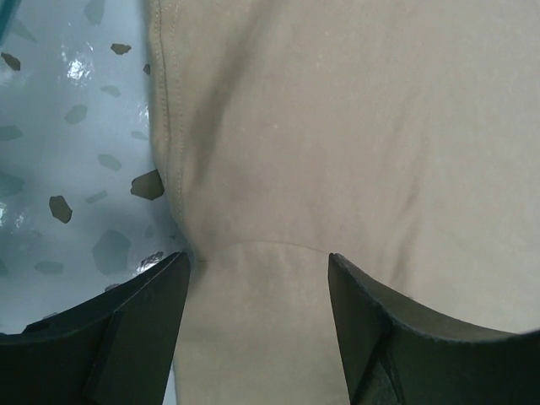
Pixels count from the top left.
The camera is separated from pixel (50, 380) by fifty-five millimetres.
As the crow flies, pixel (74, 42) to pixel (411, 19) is two hundred thirty-two millimetres.
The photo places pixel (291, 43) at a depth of two hundred four millimetres.
